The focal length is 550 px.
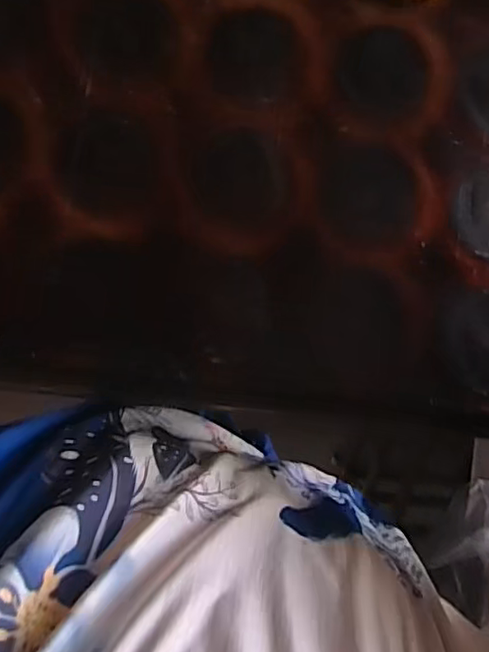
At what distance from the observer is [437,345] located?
402 mm

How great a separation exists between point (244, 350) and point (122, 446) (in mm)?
93

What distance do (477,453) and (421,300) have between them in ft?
1.325

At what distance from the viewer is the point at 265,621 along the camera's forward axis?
0.274 meters

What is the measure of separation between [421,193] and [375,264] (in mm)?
64

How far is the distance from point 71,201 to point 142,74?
104mm

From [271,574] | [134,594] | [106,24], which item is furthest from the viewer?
[106,24]

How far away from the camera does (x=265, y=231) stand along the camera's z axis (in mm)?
380

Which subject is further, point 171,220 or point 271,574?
point 171,220

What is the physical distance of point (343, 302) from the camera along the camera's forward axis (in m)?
0.388

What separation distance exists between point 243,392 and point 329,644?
0.138 meters

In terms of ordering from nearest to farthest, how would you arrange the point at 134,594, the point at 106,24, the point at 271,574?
the point at 134,594 < the point at 271,574 < the point at 106,24

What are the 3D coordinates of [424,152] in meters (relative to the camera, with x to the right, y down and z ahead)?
(0.134, -0.133, 0.391)

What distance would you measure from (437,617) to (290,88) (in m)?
0.338

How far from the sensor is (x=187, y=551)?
0.289m

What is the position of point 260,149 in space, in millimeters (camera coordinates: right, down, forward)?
(11, -132, 380)

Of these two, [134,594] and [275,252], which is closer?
[134,594]

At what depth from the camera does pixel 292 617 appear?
0.930 feet

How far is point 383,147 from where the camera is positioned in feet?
1.268

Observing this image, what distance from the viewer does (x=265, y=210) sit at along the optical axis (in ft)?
1.250

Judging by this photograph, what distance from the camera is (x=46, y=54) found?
362mm

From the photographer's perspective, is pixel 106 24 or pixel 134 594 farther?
pixel 106 24

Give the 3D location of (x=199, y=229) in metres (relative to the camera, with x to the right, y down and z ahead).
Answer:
(-0.032, -0.073, 0.380)
